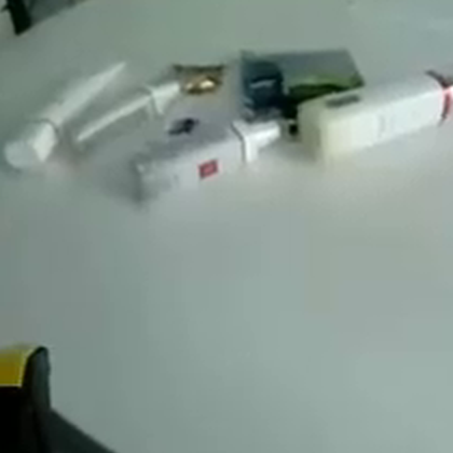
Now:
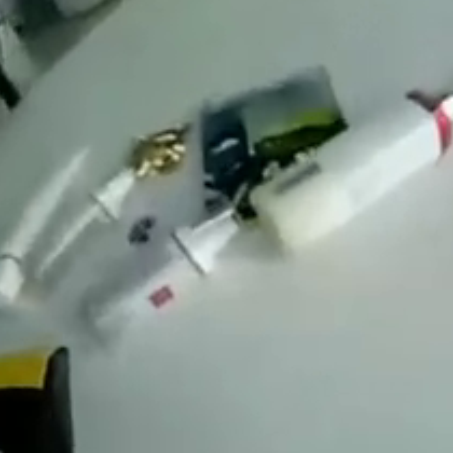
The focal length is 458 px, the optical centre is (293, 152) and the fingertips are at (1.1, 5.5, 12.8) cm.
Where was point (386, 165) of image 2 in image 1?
[403, 113]
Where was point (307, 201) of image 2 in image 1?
[347, 118]
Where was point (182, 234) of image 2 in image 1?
[237, 123]
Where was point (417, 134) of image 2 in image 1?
[432, 95]
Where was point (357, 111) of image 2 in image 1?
[378, 79]
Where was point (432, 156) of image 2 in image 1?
[435, 119]
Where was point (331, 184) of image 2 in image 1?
[367, 109]
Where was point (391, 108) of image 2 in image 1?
[413, 77]
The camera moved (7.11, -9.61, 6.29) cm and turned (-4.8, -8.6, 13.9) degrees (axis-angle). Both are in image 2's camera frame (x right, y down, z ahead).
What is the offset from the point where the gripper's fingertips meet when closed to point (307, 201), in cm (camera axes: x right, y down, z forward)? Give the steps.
Same point in image 1: (347, 118)
Lens distortion: small
Corrected for the turn = (347, 118) rotated by (4.8, 8.6, -13.9) degrees = (404, 57)
Shift in y = 57 − 201 = -144 px
Pixels from centre = 57 − 152 = -95 px
Depth = (focal length × move down − pixels from centre × move ahead) ÷ shift = (458 × (-9.61) − (-95) × 6.29) ÷ (-144) = (-4401.38 − (-597.55)) ÷ (-144) = -3803.83 ÷ (-144) = 26.4 cm
Right of the camera = (x − centre x) × depth ÷ focal length = (307 − 293) × 26.4 ÷ 458 = 0.8 cm
Down from the camera = (y − centre y) × depth ÷ focal length = (201 − 152) × 26.4 ÷ 458 = 2.8 cm
From the fingertips = (right, down, depth) − fingertips = (0.8, 2.8, 26.4) − (1.1, 5.5, 12.8) = (-0.3, -2.7, 13.6) cm
Between the fingers? no
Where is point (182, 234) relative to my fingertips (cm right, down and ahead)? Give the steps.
Same point in image 1: (237, 123)
Lens distortion: small
Corrected for the turn = (237, 123) rotated by (4.8, 8.6, -13.9) degrees = (295, 91)
Shift in y = 91 − 234 = -143 px
Pixels from centre = 91 − 152 = -61 px
Depth = (focal length × move down − pixels from centre × move ahead) ÷ shift = (458 × (-9.61) − (-61) × 6.29) ÷ (-143) = (-4401.38 − (-383.69)) ÷ (-143) = -4017.69 ÷ (-143) = 28.1 cm
Right of the camera ≈ -7.0 cm
Down from the camera ≈ 5.2 cm
From the fingertips = (right, down, depth) − fingertips = (-7.0, 5.2, 28.1) − (1.1, 5.5, 12.8) = (-8.1, -0.3, 15.3) cm
Between the fingers? no
